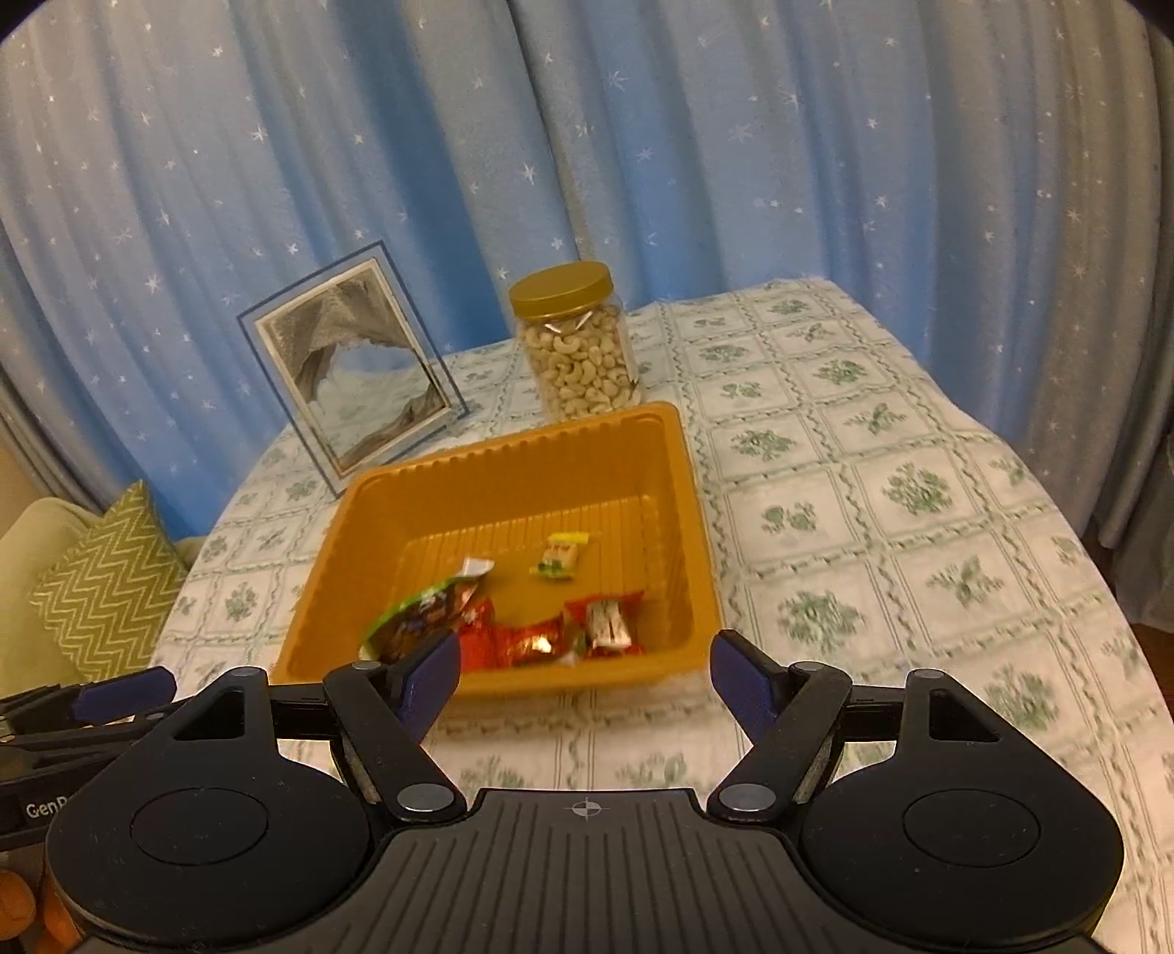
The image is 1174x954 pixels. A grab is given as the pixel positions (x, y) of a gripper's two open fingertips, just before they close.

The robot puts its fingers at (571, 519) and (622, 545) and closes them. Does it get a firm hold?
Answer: No

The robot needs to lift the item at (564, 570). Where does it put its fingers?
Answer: [[522, 556], [602, 569]]

